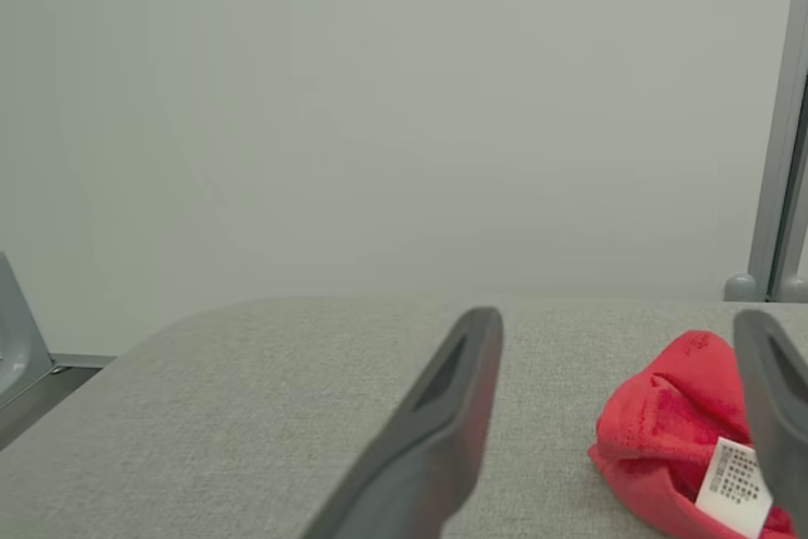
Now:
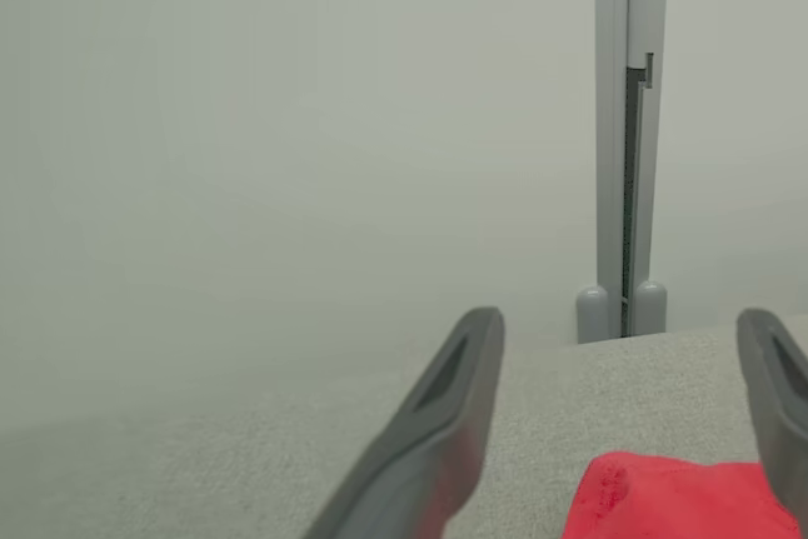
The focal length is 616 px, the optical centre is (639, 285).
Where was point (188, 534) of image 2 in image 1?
hidden
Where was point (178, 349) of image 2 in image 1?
[385, 276]
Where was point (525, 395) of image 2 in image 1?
[708, 324]
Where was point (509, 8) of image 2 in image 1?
[713, 9]
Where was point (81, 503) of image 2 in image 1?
[361, 343]
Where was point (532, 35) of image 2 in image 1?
[728, 35]
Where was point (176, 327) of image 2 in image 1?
[388, 256]
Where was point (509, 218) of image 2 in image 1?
[679, 198]
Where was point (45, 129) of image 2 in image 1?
[324, 76]
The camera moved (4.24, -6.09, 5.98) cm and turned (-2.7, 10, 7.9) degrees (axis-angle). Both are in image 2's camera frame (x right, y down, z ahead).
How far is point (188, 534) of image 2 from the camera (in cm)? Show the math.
Same point in image 1: hidden, so can't triangulate
Depth by eye ≈ 27.3 cm
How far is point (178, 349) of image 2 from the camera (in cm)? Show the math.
Same point in image 1: (385, 276)
Lens distortion: too large to triangulate
Depth by eye ≈ 63.3 cm
